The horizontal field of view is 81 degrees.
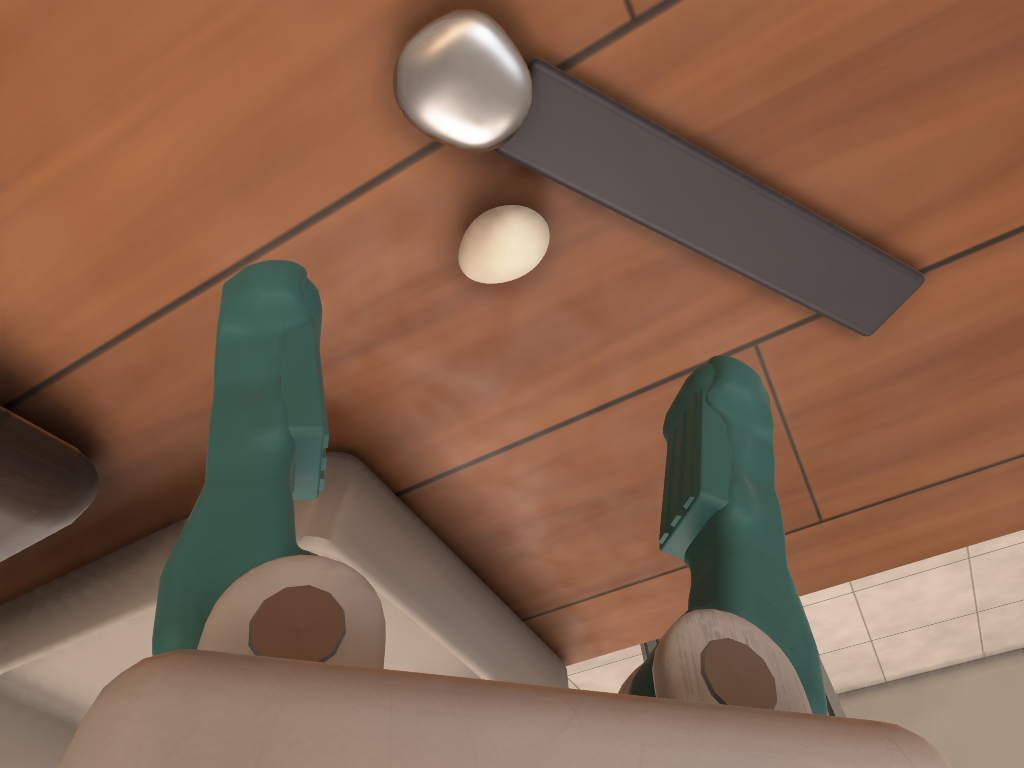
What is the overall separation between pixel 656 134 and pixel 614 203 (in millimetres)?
23

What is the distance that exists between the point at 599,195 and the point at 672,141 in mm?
26

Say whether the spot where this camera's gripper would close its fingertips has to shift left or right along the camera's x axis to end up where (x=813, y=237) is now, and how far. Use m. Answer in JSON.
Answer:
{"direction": "right", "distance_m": 0.099}

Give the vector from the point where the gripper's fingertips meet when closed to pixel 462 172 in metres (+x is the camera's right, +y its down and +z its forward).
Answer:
(-0.014, -0.059, 0.063)

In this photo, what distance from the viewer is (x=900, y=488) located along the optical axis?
0.278 meters

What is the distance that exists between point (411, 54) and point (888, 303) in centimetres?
17.8

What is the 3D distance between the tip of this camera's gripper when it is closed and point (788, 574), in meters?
0.064

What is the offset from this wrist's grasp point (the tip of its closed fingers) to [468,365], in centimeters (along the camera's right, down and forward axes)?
(-1.6, -0.1, 10.8)

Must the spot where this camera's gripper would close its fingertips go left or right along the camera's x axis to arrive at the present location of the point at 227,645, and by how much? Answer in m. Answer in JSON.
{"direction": "left", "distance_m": 0.027}

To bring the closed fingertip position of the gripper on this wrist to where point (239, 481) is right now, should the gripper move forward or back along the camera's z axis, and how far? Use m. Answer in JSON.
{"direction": "back", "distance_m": 0.048}

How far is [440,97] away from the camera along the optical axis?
6.32 inches

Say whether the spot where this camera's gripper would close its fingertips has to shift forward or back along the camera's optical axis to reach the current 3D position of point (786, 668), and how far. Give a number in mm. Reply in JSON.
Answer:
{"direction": "back", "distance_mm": 50}

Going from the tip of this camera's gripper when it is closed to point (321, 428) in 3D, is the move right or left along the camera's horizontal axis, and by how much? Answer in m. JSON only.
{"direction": "left", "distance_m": 0.026}

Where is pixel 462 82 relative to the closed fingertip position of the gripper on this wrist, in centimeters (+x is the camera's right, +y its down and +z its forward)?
(-1.2, -7.3, 3.6)

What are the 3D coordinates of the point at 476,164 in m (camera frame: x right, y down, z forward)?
(-0.011, -0.068, 0.185)

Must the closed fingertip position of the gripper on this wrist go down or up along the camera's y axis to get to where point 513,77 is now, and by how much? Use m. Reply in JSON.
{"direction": "up", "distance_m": 0.076}

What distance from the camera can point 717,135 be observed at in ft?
0.595

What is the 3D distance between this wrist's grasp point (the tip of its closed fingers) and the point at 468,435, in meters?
0.134

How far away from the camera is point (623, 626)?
344mm

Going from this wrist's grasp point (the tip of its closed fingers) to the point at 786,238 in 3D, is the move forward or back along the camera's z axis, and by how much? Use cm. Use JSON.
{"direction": "forward", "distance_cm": 7.3}
